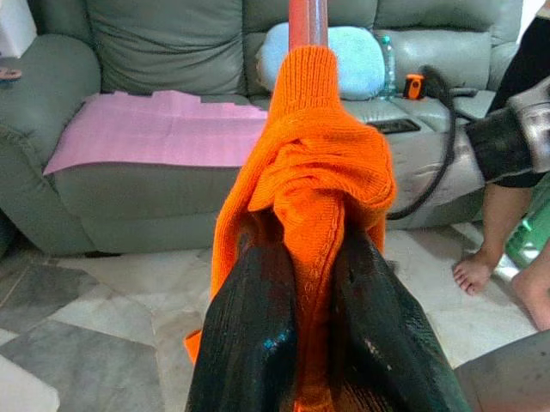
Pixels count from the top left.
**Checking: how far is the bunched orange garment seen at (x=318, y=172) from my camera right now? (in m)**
0.073 m

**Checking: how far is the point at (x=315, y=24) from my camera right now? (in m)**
0.104 m

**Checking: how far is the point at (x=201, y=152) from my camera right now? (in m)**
0.934 m

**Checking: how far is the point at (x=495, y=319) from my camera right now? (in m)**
1.095 m

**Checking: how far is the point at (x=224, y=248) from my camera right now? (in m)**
0.097 m

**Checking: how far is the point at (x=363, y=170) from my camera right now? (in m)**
0.073 m

